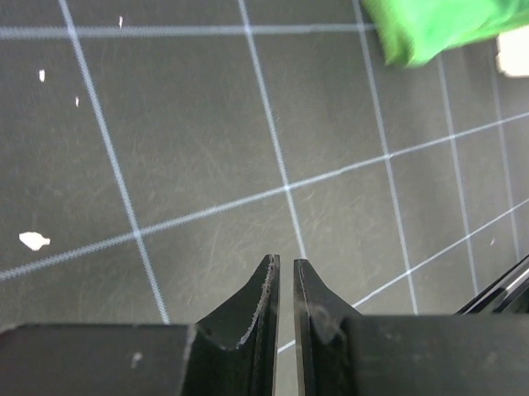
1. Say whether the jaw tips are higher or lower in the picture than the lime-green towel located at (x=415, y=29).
lower
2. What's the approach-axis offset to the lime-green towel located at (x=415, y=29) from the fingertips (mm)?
227 millimetres
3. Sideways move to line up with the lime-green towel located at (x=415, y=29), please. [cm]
10.6 centimetres right
